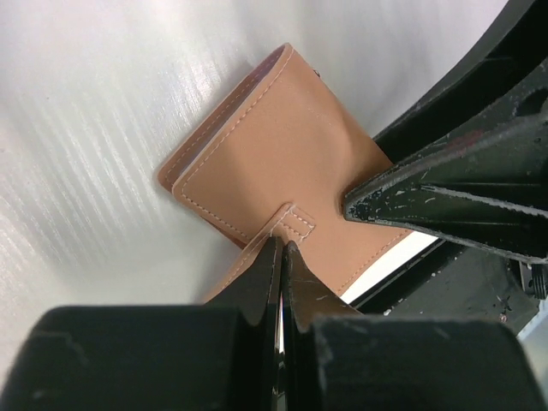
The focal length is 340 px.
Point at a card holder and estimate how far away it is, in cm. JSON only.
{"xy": [269, 167], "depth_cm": 13.4}
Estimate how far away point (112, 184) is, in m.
0.129
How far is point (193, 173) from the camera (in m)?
0.128
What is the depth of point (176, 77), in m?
0.133
